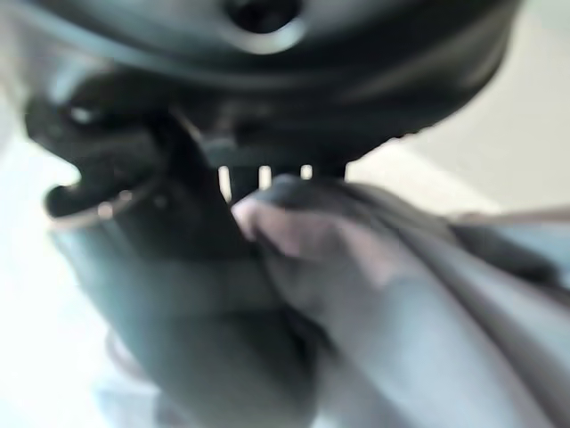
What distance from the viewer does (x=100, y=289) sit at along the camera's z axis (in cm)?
6.3

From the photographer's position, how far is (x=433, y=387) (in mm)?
75

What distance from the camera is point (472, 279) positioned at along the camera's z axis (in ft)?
0.278

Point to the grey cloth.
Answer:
(427, 303)

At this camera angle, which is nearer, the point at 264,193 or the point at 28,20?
the point at 28,20

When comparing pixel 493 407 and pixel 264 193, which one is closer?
pixel 493 407

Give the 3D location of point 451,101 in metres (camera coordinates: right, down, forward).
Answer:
(0.042, -0.031, 0.068)

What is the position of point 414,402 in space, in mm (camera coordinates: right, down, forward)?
(37, 51, 77)

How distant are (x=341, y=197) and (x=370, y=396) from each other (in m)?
0.065

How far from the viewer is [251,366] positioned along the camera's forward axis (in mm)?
76

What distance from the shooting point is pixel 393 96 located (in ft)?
0.201

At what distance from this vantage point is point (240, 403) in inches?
3.07

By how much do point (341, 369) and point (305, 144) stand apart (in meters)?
0.068

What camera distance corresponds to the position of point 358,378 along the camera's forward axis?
8.0 centimetres

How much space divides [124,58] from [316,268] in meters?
0.071

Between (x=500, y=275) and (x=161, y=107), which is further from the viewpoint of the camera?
(x=500, y=275)

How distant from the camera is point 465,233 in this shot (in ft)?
0.338
